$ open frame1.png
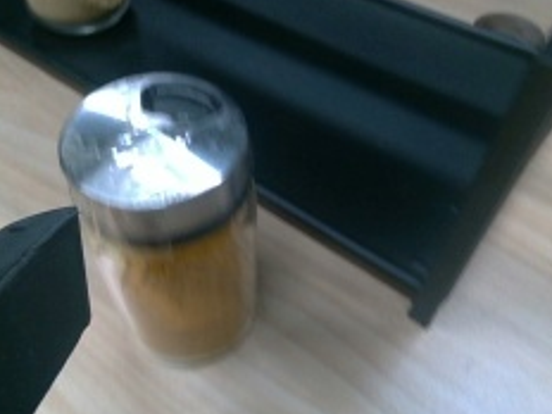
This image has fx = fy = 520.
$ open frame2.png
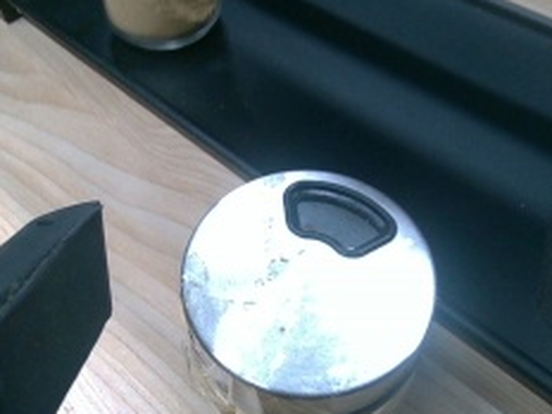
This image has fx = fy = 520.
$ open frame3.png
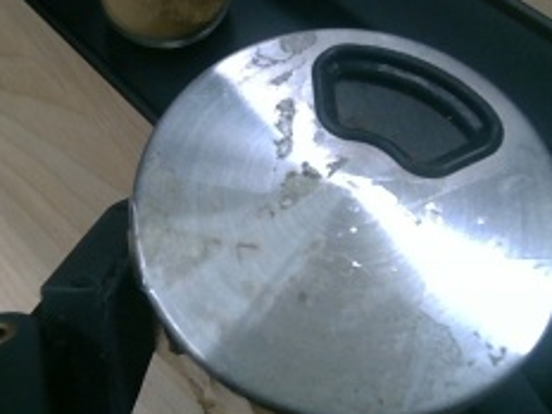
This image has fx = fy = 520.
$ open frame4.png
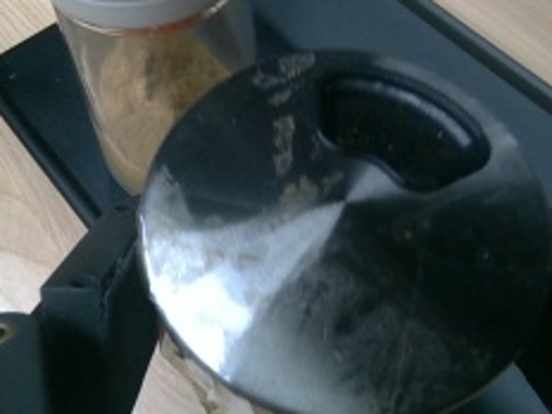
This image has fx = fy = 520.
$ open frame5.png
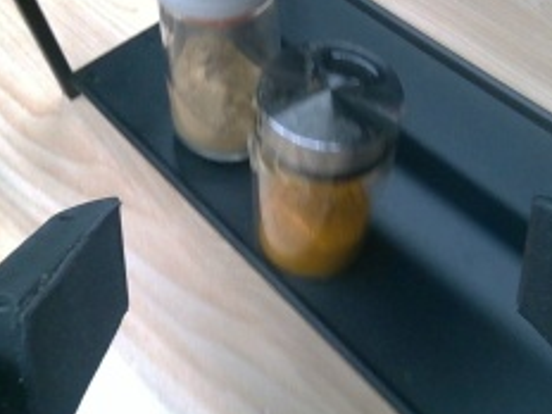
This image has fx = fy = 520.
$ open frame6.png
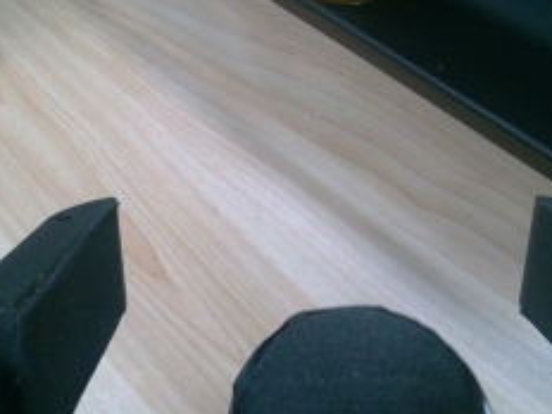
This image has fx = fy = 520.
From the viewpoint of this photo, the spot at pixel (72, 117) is twenty-seven centimetres away.
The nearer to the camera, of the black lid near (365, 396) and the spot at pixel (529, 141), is the black lid near (365, 396).
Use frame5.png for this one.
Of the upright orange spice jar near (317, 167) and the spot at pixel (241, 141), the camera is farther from the spot at pixel (241, 141).
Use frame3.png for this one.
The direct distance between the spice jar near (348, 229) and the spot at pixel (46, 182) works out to twenty-one centimetres.
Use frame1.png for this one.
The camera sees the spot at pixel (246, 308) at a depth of nineteen centimetres.
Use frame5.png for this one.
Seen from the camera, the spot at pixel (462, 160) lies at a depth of thirty centimetres.
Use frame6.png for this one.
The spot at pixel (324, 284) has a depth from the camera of twenty-two centimetres.
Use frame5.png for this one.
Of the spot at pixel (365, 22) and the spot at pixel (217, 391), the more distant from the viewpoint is the spot at pixel (365, 22).
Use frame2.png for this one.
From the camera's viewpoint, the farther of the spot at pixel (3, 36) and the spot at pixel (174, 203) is the spot at pixel (3, 36).
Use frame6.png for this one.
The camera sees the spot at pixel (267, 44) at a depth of twenty-nine centimetres.
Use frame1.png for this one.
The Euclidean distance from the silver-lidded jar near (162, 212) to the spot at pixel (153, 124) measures three centimetres.
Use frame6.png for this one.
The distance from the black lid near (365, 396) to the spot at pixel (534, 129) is nineteen centimetres.
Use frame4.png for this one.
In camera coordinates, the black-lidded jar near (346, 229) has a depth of seven centimetres.
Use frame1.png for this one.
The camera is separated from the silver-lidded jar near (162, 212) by fourteen centimetres.
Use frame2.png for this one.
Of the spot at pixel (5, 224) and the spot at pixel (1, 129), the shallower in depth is the spot at pixel (5, 224).
